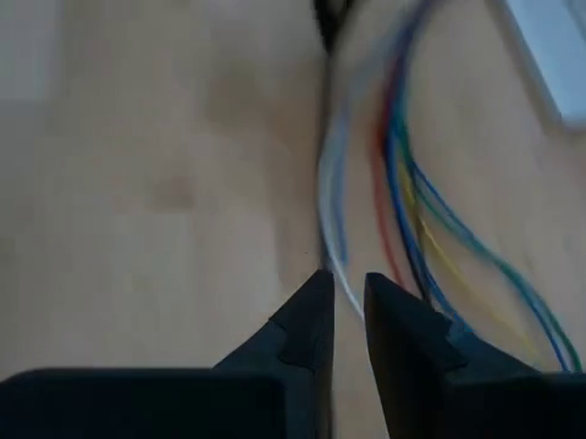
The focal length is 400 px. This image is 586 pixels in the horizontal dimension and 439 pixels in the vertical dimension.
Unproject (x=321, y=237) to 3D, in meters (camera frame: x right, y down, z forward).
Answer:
(0.016, 0.010, 0.219)

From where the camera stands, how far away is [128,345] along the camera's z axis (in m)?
0.191

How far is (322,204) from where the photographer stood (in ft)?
0.741

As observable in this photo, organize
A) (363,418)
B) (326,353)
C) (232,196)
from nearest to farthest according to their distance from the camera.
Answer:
(326,353), (363,418), (232,196)

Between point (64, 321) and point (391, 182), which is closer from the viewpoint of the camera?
point (64, 321)

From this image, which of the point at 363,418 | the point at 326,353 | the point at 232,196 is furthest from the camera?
the point at 232,196

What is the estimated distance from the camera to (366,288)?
0.099 metres

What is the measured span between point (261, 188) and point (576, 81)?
23.3 cm

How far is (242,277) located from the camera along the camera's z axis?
207 mm

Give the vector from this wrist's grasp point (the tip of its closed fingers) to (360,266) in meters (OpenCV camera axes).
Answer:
(0.022, 0.007, 0.105)

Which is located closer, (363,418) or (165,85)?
(363,418)

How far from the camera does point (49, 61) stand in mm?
247

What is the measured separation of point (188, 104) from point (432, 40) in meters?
0.177

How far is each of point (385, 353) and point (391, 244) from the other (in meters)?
0.142

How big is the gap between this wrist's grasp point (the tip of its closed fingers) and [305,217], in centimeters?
11.6

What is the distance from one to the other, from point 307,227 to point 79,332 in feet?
0.404

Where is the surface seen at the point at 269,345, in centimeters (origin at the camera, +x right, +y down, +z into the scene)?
(-0.4, 2.1, 6.6)

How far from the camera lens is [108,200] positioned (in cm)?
21.7

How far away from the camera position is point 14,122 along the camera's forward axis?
0.755ft

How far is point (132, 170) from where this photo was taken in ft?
0.737

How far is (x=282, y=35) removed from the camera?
27.0cm

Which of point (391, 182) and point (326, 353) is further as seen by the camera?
point (391, 182)

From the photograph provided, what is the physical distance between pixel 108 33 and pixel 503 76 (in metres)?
0.269

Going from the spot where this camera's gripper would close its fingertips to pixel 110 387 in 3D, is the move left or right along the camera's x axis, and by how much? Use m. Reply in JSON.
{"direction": "left", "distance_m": 0.032}

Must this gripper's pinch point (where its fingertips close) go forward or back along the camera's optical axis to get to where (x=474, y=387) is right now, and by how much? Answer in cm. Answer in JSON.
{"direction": "back", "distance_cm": 6.2}

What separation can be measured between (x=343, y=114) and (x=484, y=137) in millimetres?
93

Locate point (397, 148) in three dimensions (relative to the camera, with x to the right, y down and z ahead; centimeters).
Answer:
(6.5, -4.4, 24.4)
